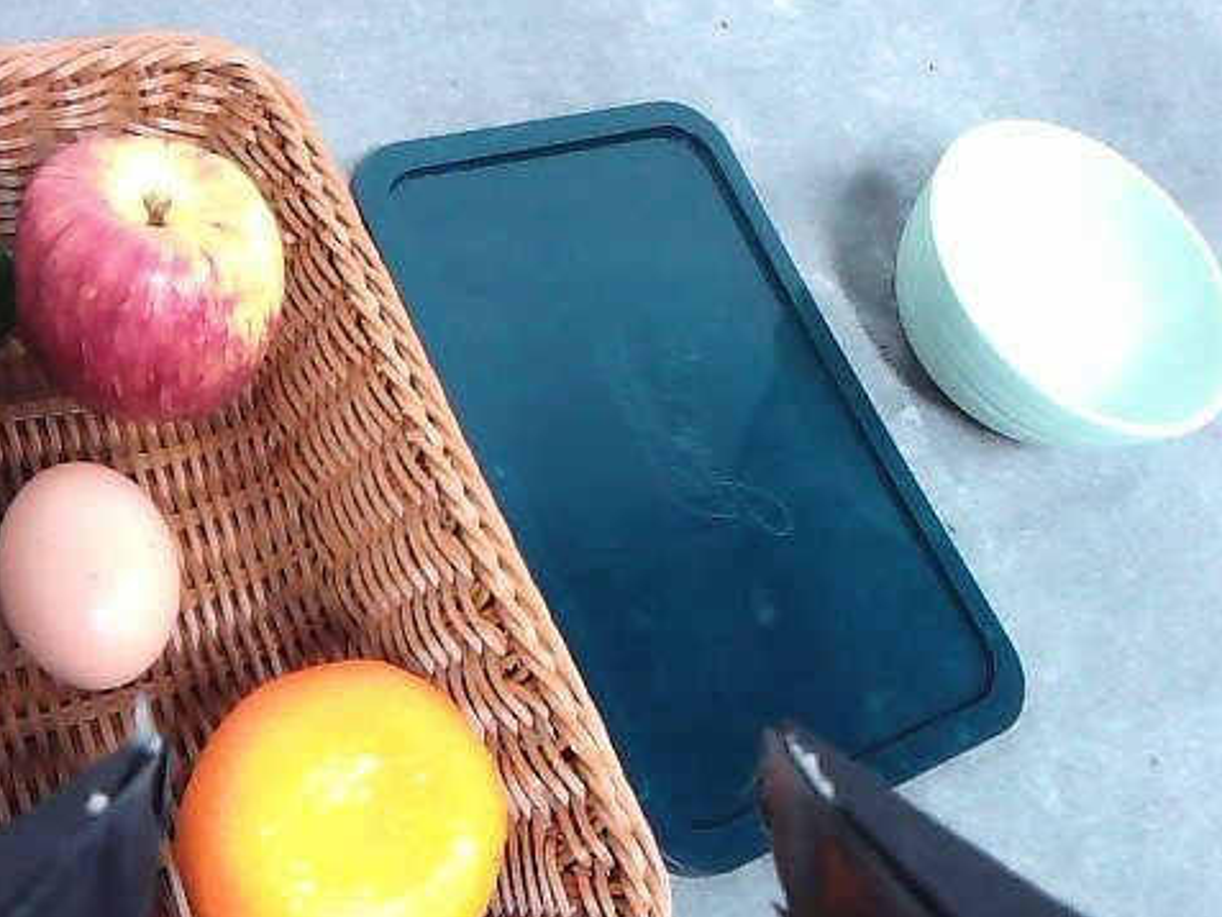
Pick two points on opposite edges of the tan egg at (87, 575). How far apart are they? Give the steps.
True size ≈ 5.7 cm
Edges: (87, 464), (87, 687)
Size in pixels = 687 - 464 = 223 px
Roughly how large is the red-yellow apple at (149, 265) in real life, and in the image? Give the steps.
True size ≈ 7.5 cm
Edges: (149, 137), (149, 418)
Size in pixels = 418 - 137 = 281 px
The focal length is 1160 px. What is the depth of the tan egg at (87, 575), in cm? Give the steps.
Depth = focal length × true size / size in pixels = 1160 × 5.7 / 223 = 29.7 cm
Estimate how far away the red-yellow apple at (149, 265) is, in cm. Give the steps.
Depth = focal length × true size / size in pixels = 1160 × 7.5 / 281 = 31.0 cm
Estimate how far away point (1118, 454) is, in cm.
48.7
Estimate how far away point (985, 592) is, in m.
0.435
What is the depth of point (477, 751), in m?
0.281
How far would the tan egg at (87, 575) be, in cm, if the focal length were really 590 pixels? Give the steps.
Depth = focal length × true size / size in pixels = 590 × 5.7 / 223 = 15.1 cm
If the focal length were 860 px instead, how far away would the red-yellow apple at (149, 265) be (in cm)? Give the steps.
Depth = focal length × true size / size in pixels = 860 × 7.5 / 281 = 23.0 cm
